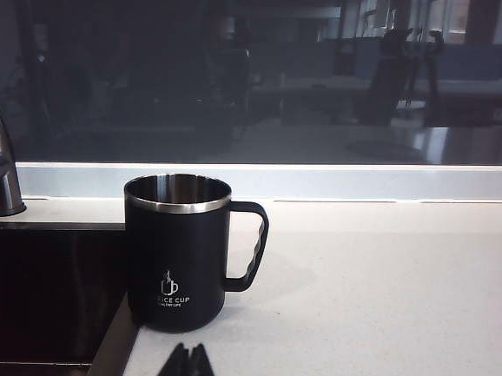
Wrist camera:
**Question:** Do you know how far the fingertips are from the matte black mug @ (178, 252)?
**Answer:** The distance from the fingertips to the matte black mug @ (178, 252) is 18.8 centimeters.

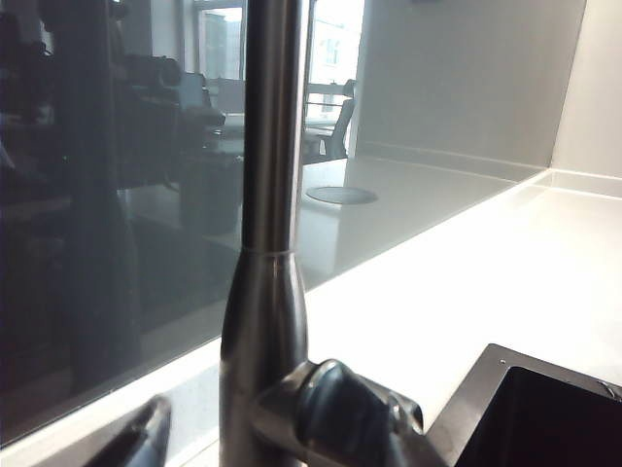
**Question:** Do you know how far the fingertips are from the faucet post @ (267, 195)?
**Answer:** The distance from the fingertips to the faucet post @ (267, 195) is 9.5 centimeters.

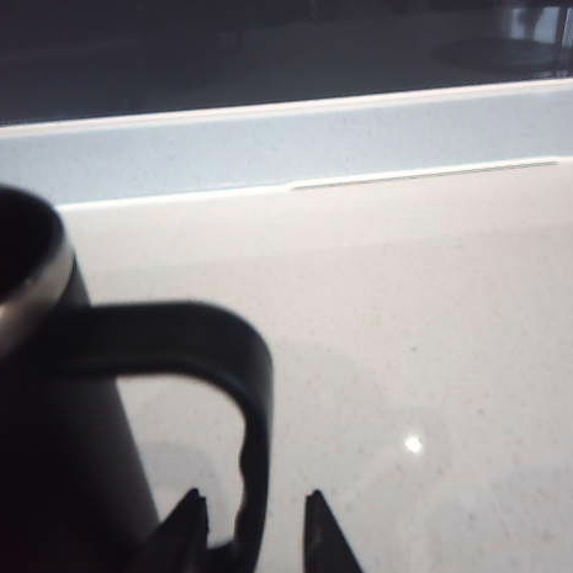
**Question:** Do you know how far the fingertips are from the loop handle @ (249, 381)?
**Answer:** The distance from the fingertips to the loop handle @ (249, 381) is 2.8 centimeters.

